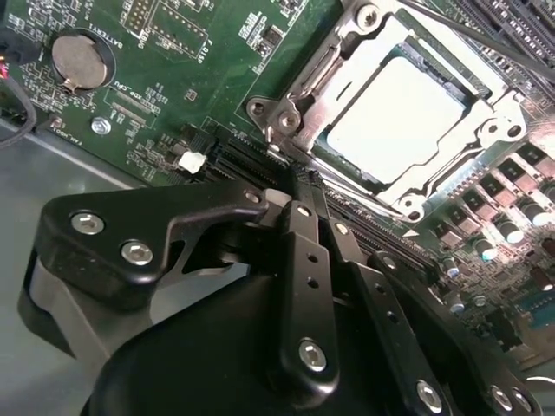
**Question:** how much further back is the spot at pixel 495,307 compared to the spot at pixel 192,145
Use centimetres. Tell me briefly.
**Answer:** The spot at pixel 495,307 is 7.3 cm farther back.

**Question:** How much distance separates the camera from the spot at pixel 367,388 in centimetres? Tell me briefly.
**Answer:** Approximately 6.8 cm.

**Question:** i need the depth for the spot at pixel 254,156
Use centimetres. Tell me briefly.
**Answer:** Maybe 15.3 cm.

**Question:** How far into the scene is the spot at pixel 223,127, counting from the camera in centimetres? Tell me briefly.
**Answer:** It's 14.8 cm away.

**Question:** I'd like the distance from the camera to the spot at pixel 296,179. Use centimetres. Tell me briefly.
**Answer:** Its depth is about 14.3 cm.

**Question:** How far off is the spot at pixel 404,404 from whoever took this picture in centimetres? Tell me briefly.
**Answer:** 6.1 cm, roughly.

